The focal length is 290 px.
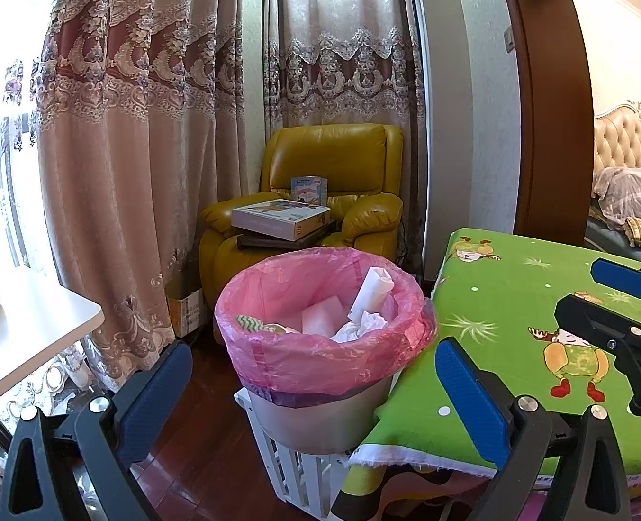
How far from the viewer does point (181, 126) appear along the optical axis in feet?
3.733

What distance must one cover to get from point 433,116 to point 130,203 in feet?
5.104

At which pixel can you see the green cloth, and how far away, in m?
(526, 326), 0.301 m

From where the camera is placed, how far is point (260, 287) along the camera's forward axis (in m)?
0.422

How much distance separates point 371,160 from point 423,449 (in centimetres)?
150.7

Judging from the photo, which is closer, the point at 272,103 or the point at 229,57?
the point at 229,57

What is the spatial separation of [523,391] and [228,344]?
0.986ft

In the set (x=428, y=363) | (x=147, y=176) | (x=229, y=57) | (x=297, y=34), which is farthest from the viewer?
(x=297, y=34)

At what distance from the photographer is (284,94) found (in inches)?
70.90

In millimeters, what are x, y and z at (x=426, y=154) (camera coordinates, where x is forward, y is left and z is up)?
(1654, -661, 658)

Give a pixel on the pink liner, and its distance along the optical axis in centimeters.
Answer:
(293, 364), 25.1 centimeters

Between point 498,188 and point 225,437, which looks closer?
point 225,437

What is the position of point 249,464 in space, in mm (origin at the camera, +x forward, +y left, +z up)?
(784, 232, -681)

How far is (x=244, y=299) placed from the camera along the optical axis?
38.9 cm

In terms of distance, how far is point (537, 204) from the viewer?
0.708 meters

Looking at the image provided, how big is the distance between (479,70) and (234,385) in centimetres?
187.3

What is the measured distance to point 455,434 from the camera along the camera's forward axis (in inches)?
7.57

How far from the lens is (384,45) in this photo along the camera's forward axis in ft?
4.853

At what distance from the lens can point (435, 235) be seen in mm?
1708
